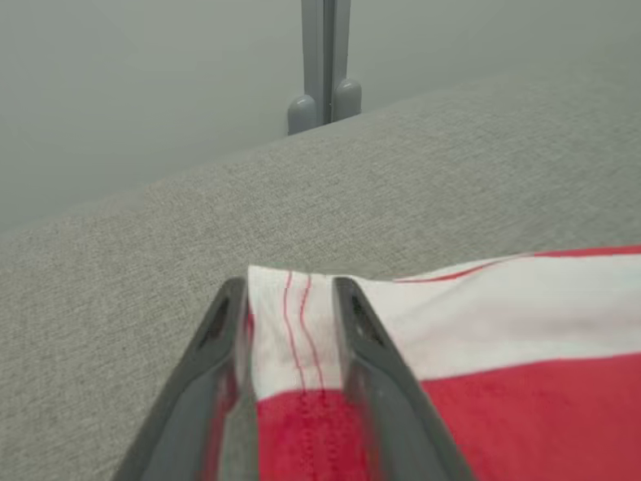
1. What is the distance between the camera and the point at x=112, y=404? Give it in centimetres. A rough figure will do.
11
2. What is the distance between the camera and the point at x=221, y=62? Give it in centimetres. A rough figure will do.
44
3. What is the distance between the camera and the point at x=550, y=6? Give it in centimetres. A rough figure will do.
64
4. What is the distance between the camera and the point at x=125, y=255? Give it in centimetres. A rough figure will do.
16
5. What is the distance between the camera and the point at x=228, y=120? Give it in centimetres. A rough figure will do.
49
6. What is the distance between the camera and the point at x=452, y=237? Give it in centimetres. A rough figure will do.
16
